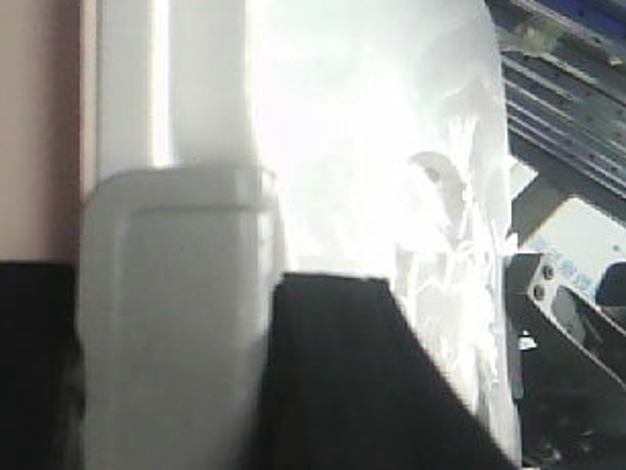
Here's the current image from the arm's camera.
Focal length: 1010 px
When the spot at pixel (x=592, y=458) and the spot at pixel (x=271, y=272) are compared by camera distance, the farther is the spot at pixel (x=592, y=458).
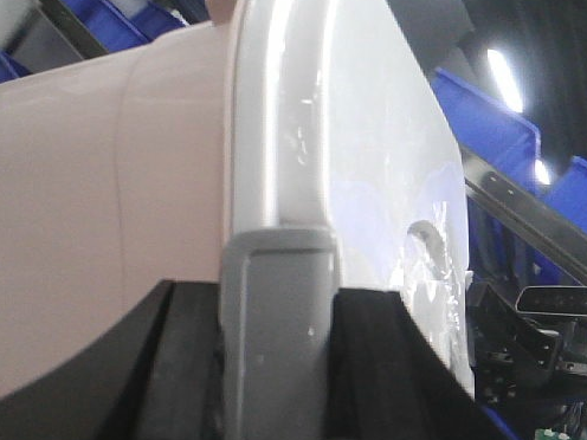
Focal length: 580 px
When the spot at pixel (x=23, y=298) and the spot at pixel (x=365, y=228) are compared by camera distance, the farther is the spot at pixel (x=23, y=298).
